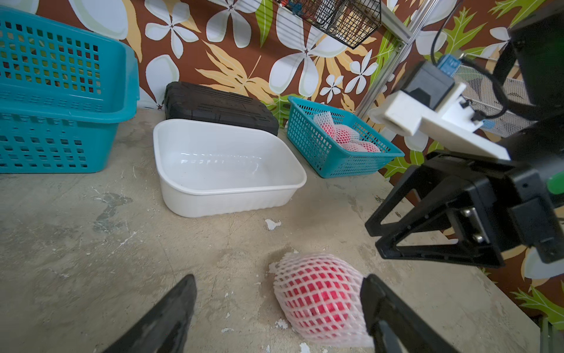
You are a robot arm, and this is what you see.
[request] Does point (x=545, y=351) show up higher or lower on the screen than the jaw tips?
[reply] Point (x=545, y=351) is lower in the picture.
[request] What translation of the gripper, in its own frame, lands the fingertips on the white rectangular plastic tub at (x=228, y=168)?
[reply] The gripper should go 4.1 inches left, 3.1 inches down and 11.5 inches forward.
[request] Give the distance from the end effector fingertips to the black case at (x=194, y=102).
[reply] Around 15.4 inches to the black case.
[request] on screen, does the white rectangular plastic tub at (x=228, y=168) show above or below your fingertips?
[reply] The white rectangular plastic tub at (x=228, y=168) appears above the fingertips in the image.
